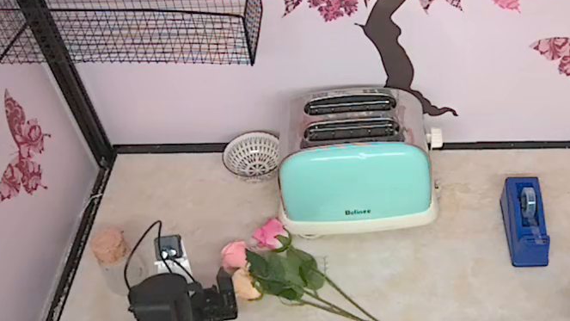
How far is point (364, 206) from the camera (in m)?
1.060
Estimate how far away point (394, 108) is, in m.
1.037
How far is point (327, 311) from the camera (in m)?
0.997
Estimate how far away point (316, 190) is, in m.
1.037
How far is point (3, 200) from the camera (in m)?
0.953
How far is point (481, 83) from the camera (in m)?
1.197
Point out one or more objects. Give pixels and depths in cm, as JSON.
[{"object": "glass jar with pink lid", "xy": [108, 241], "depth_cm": 95.2}, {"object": "patterned ceramic bowl", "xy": [250, 154], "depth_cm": 119.3}]
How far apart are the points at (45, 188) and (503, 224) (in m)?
0.797
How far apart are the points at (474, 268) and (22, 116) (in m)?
0.776
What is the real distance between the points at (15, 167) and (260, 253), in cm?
40.4
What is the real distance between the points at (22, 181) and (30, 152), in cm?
5.3
